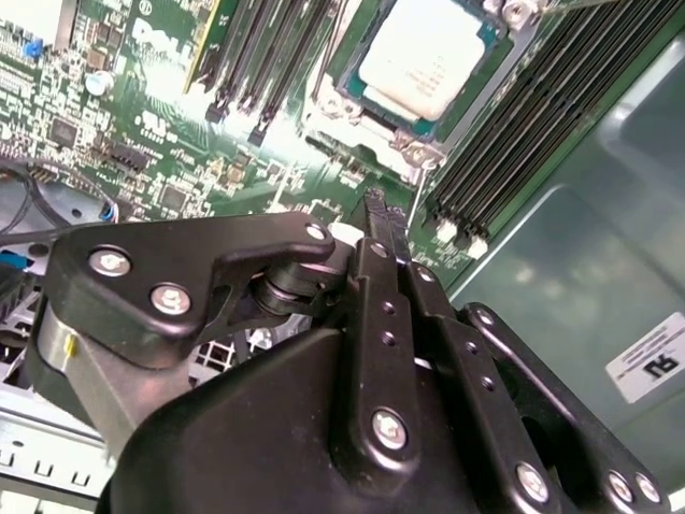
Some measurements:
Question: Estimate depth: the case wall at x=557, y=269. [centimetres] Digits only.
Answer: 18.9

Question: camera to the surface at x=382, y=198 distance pls
[centimetres] Digits only.
Answer: 16.5

Question: what's the gap in depth from the white sticker at x=650, y=359 to the surface at x=539, y=233
[centimetres] Digits only.
Answer: 7.4

Question: i need the depth for the surface at x=183, y=462
[centimetres] Digits only.
Answer: 5.1

Question: closer to camera: the surface at x=326, y=459 or the surface at x=230, y=224?
Answer: surface at x=326, y=459

Question: Is the surface at x=543, y=489 at a shallower depth than the surface at x=340, y=117? Reply YES or NO.
Answer: YES

Question: If you measured straight from the white sticker at x=650, y=359 to the case wall at x=557, y=269 with a ruler, what would you get? [centimetres] Digits only.
Answer: 6.0

